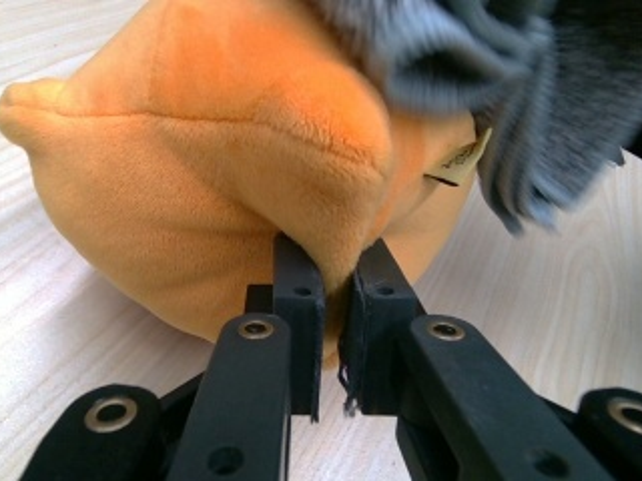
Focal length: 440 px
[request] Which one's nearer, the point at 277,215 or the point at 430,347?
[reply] the point at 430,347
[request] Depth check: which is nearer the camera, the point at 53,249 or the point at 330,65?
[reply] the point at 330,65
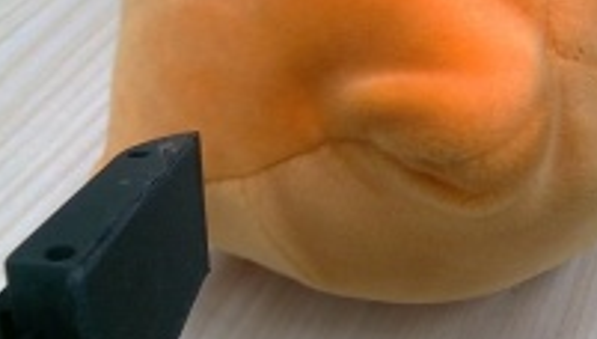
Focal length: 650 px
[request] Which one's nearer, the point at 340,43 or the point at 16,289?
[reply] the point at 16,289
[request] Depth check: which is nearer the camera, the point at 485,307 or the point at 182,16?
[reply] the point at 182,16
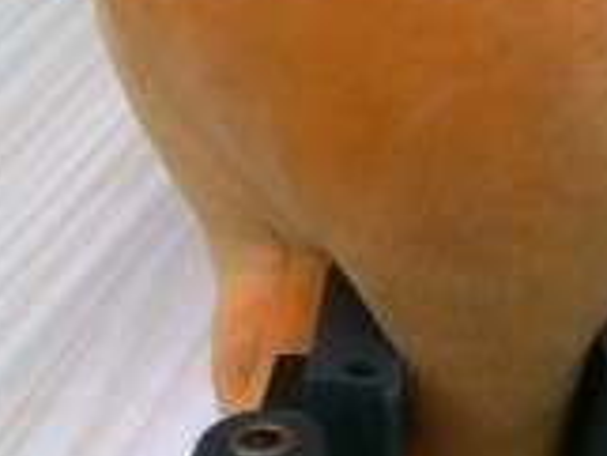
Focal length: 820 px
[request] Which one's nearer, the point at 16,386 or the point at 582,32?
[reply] the point at 582,32
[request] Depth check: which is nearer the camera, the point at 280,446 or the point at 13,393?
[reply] the point at 280,446
